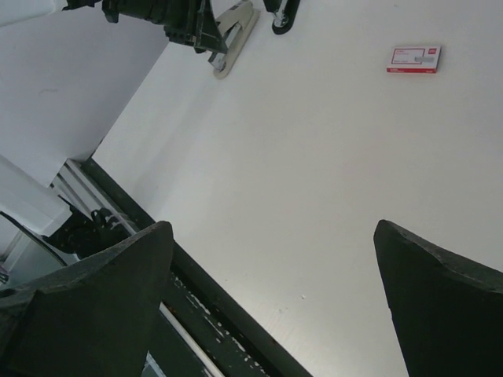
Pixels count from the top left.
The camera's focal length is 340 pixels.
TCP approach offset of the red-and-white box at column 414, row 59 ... 36.3 centimetres
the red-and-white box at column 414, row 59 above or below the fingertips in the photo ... Above
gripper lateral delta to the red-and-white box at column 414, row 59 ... Right 20.0 centimetres
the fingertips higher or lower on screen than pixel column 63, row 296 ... Higher
